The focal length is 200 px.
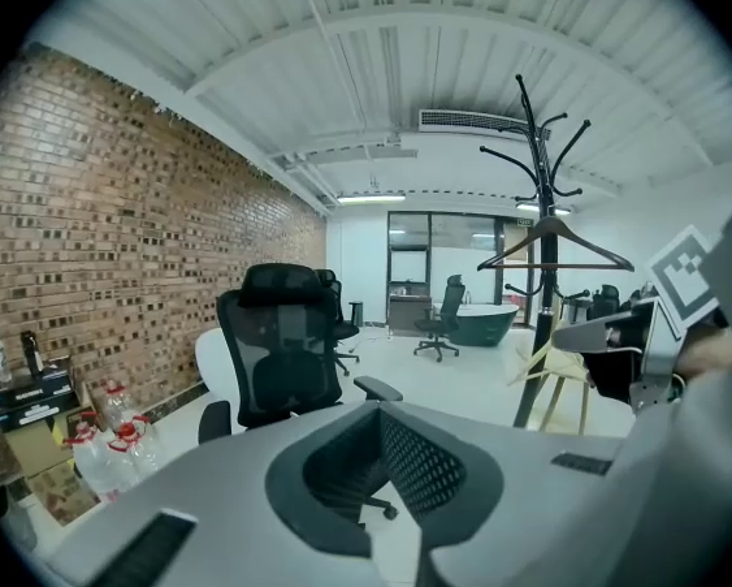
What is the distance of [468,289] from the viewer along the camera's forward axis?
6382 mm

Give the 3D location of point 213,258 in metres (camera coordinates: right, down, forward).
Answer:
(-2.200, -0.517, 2.476)

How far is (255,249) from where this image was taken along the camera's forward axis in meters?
3.376

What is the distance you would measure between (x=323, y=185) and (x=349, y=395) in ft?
15.775

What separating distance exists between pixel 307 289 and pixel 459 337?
444.0 centimetres

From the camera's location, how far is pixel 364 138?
2.967 meters

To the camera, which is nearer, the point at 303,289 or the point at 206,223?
the point at 303,289

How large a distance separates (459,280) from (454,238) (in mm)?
3142

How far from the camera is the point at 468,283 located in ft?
20.908

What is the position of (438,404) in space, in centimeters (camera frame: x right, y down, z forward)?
(93.4, 143.8, 225.4)

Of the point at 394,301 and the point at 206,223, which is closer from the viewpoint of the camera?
the point at 206,223

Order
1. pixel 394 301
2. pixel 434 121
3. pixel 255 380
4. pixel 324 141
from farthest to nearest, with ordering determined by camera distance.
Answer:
pixel 394 301
pixel 324 141
pixel 434 121
pixel 255 380

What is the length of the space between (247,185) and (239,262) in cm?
138.2

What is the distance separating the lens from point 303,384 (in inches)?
48.00

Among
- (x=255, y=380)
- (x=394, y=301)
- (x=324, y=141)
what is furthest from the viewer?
(x=394, y=301)

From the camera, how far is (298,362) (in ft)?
3.980

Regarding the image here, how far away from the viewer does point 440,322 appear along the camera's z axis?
3.992 m

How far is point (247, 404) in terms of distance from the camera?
990 millimetres

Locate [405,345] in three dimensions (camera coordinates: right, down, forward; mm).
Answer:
(948, 1274, 4670)

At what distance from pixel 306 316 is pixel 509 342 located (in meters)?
5.571

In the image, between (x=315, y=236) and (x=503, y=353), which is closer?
(x=503, y=353)

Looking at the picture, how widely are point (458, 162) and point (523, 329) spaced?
598.8 cm

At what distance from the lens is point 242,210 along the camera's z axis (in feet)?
9.721
